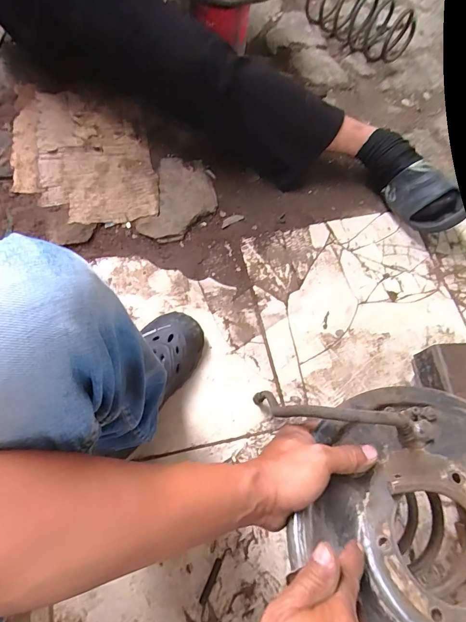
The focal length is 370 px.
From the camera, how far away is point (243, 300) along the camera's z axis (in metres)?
0.728

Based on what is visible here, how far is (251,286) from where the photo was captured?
742mm

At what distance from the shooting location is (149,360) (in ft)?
1.439

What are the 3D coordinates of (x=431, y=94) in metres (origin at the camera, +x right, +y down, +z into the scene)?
(0.506, -0.553, 0.957)

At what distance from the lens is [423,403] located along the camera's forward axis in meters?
0.384

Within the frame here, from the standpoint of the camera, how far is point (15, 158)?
78.3 centimetres

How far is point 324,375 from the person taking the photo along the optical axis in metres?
0.680

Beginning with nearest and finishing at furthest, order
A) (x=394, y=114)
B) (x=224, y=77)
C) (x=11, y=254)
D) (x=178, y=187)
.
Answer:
(x=11, y=254) < (x=224, y=77) < (x=178, y=187) < (x=394, y=114)

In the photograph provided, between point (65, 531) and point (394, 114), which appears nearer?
point (65, 531)

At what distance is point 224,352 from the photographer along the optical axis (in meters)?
0.684

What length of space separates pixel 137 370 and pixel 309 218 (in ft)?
1.914

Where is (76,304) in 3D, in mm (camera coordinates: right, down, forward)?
(-94, -4, 219)

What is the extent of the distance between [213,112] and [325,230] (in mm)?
343

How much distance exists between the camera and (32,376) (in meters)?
0.197

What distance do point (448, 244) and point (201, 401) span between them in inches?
24.18

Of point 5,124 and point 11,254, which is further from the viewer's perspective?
point 5,124

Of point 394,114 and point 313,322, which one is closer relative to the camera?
point 313,322

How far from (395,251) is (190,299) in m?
0.444

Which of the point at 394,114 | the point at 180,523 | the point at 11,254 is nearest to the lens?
the point at 11,254

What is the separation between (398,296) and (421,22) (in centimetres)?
88.4

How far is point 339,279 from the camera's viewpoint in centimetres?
75.3

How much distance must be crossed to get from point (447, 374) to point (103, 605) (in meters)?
0.589

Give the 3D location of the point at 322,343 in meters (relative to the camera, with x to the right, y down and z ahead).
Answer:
(0.169, 0.062, 0.702)
